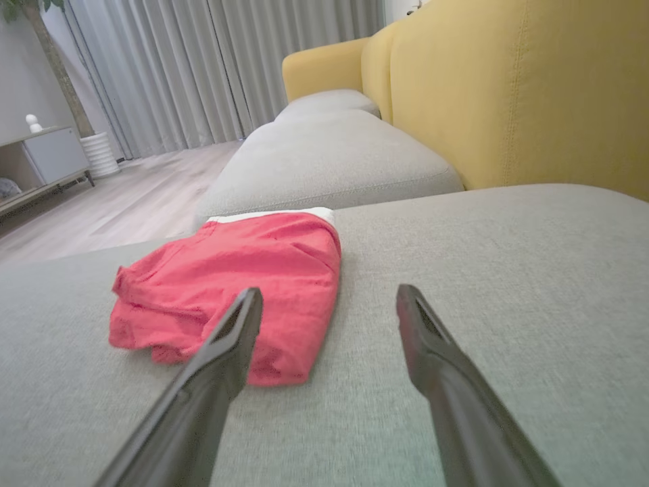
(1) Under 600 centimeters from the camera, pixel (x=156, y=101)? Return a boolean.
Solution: True
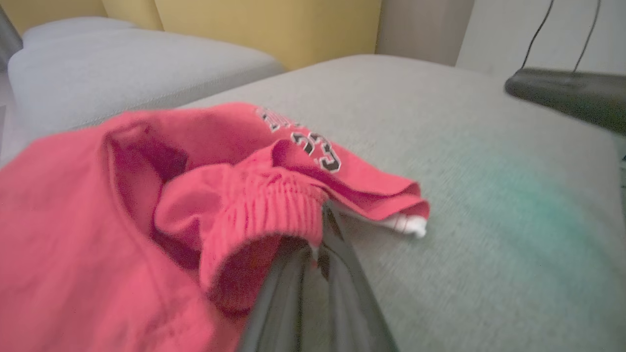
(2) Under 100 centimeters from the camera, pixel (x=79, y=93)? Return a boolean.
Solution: True
